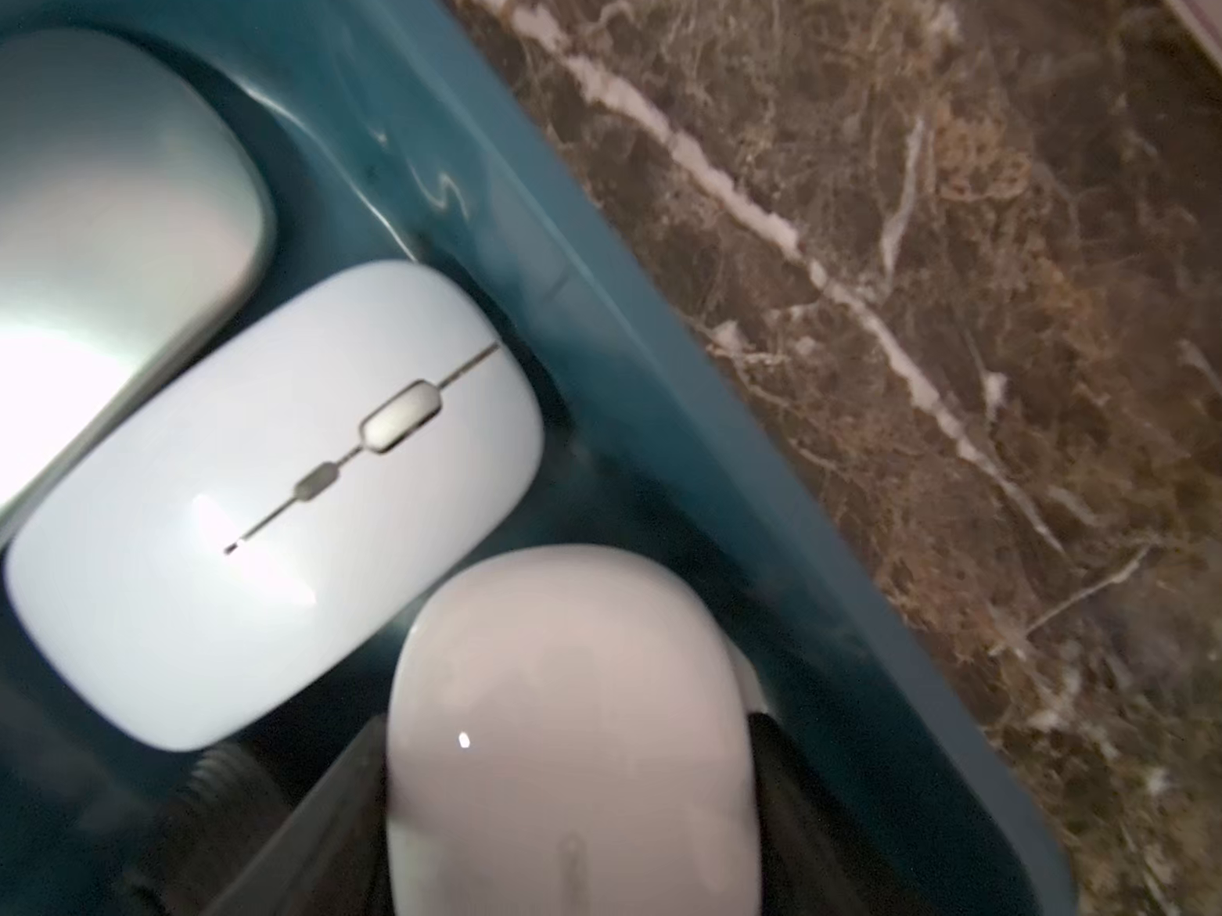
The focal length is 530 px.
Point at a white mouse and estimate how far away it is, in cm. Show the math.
Location: (320, 468)
Opposite edges: (66, 679), (490, 327)
Size in pixels = √((490 - 66)² + (679 - 327)²) = 551 px
Real size ≈ 10.6 cm
Depth = focal length · real size / size in pixels = 530 · 10.6 / 551 = 10.2 cm
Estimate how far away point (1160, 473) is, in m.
0.142
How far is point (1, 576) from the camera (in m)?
0.116
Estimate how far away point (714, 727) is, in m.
0.078
